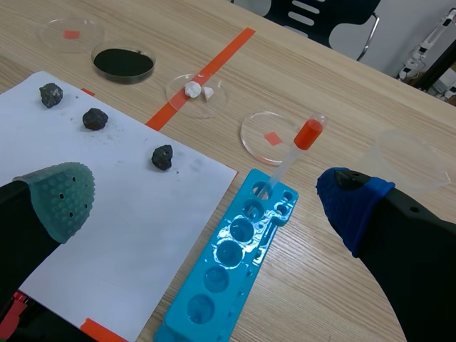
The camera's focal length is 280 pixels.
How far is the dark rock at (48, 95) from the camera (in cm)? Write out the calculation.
Real span ≈ 2.5 cm
Edges: (41, 99), (60, 89)
Span in the image = √((60 − 41)² + (99 − 89)²) = 21 px
Distance from the camera = focal length × real span / span in the image = 280 × 2.5 / 21 = 33.3 cm
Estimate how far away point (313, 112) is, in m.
0.433
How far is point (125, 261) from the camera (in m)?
0.260
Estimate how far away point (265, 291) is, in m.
0.273
